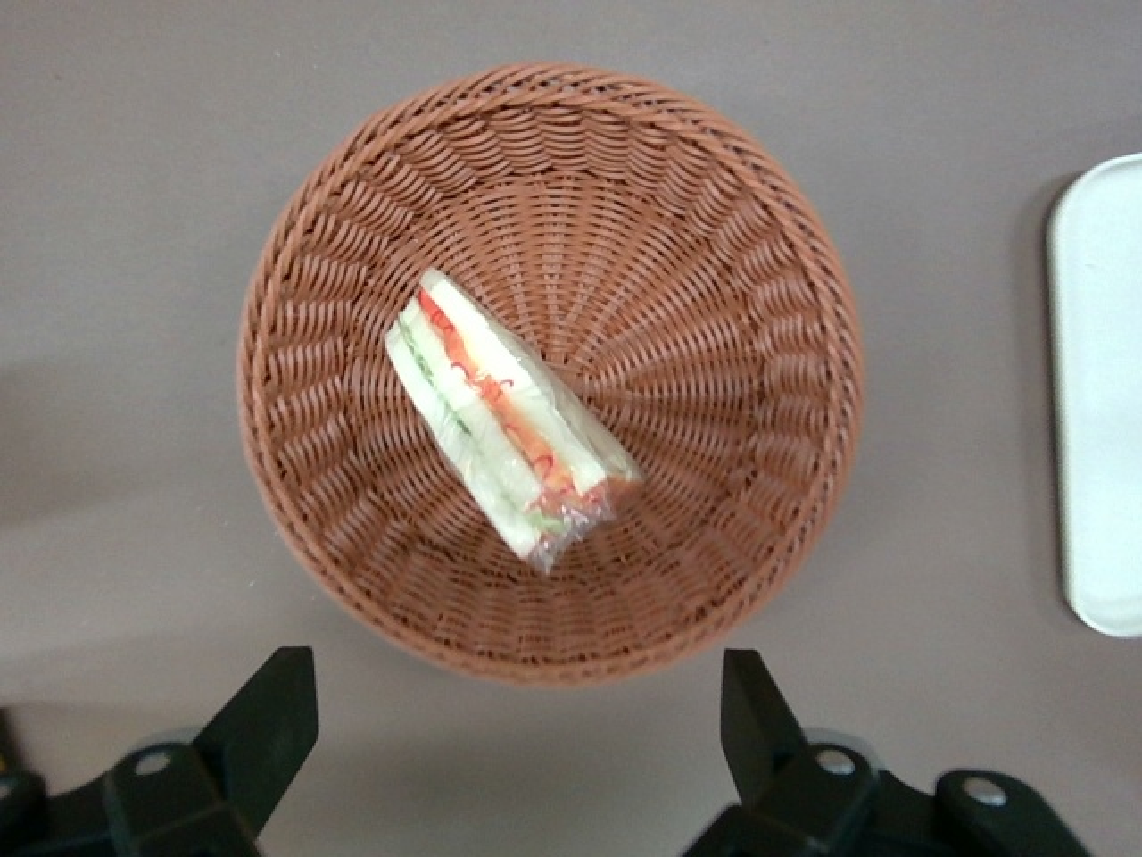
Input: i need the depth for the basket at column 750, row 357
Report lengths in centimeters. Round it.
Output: approx. 36 cm
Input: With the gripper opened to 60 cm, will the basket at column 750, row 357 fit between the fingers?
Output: yes
